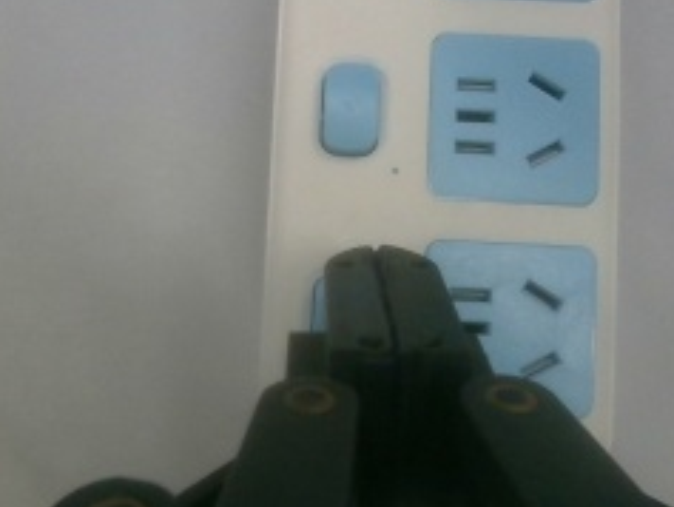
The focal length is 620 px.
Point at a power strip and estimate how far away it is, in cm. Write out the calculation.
Pixel: (459, 129)
Endpoints: (272, 170), (616, 179)
Size in pixels = √((616 - 272)² + (179 - 170)²) = 344 px
True size ≈ 7.0 cm
Depth = focal length × true size / size in pixels = 620 × 7.0 / 344 = 12.6 cm
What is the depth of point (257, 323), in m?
0.151
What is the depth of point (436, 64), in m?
0.126
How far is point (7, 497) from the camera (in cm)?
14.7
